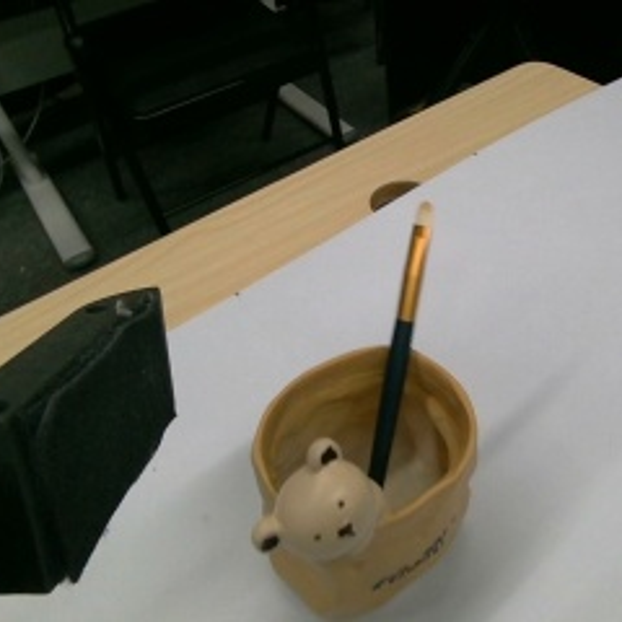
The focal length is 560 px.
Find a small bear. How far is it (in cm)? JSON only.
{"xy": [327, 509], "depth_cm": 15.0}
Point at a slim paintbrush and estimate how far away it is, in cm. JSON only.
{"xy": [423, 226], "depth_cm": 20.3}
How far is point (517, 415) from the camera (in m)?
0.278
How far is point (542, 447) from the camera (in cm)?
26.7
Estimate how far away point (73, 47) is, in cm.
90.7
